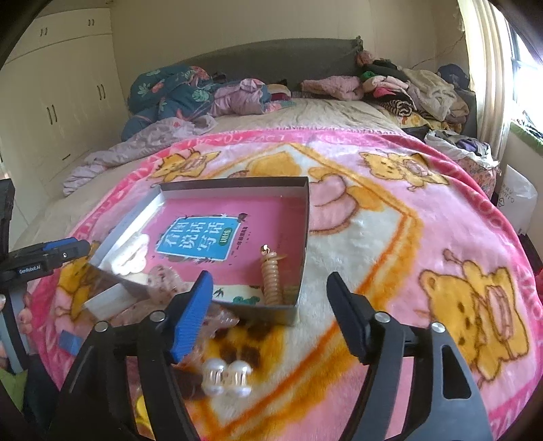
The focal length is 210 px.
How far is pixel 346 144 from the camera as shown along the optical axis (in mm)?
538

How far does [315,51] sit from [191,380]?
215.1 centimetres

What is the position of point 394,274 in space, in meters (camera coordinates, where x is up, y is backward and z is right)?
(-0.059, -0.203, 0.143)

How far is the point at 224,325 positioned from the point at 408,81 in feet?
6.167

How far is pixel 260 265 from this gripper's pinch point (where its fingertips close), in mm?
115

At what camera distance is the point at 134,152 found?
808mm

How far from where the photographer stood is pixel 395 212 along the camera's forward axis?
28.7 centimetres

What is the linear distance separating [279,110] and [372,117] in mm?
554

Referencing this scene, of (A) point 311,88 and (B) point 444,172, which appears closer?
(B) point 444,172

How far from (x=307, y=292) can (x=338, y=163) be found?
12.99 inches

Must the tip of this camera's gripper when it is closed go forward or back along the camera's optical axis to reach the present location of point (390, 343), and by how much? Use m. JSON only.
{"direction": "back", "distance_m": 0.073}

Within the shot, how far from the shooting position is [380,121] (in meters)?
0.779

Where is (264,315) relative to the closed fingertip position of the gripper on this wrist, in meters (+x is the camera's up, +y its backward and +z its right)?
(-0.046, -0.044, -0.005)

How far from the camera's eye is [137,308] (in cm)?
15.3

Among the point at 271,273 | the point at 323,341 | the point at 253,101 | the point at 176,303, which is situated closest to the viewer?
the point at 176,303

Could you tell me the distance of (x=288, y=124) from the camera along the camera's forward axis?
2.669 ft

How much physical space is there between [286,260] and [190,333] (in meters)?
0.177

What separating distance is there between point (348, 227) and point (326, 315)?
0.137 m

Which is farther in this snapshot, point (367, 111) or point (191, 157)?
point (367, 111)

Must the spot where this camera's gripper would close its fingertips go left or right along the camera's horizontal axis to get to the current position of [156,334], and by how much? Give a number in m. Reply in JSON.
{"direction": "left", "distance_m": 0.043}

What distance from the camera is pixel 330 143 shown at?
54.9 cm

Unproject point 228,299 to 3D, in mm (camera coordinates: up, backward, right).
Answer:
(-82, -210, -44)

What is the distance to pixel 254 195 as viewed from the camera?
35.7 cm

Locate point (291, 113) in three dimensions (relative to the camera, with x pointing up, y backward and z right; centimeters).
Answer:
(57.9, -99.6, 11.5)

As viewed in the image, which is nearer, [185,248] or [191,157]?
[185,248]

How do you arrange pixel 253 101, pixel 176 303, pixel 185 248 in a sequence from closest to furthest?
1. pixel 176 303
2. pixel 185 248
3. pixel 253 101

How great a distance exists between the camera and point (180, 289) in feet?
0.492
